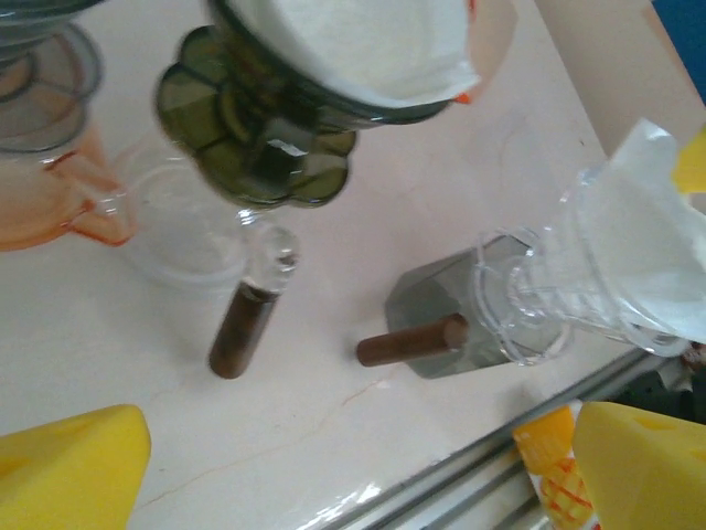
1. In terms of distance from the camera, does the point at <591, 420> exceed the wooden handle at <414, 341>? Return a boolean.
false
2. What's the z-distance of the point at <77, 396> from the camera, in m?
0.22
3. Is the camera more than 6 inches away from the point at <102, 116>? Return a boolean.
true
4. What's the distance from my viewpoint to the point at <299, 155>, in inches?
5
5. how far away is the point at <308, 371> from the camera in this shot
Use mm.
292
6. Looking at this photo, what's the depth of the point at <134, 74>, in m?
0.29
